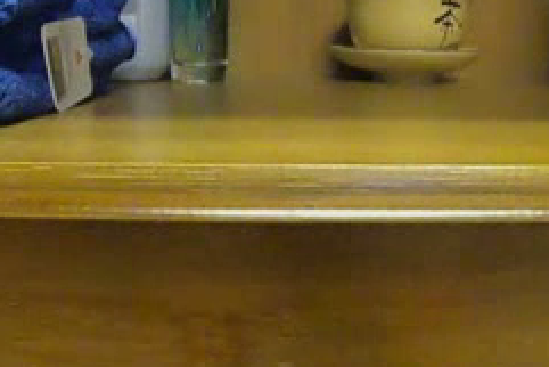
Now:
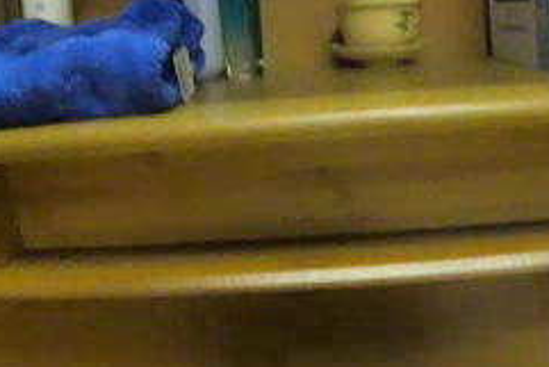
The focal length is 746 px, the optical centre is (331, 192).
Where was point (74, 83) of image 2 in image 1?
out of view
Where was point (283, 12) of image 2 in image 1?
out of view
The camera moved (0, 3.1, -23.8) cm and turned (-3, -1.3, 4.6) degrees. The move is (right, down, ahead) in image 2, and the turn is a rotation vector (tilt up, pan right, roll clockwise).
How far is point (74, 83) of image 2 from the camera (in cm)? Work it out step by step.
Match in image 1: out of view, so can't triangulate
Estimated depth ≈ 42.4 cm
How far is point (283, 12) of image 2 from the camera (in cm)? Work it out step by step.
Match in image 1: out of view, so can't triangulate
Estimated depth ≈ 73.5 cm
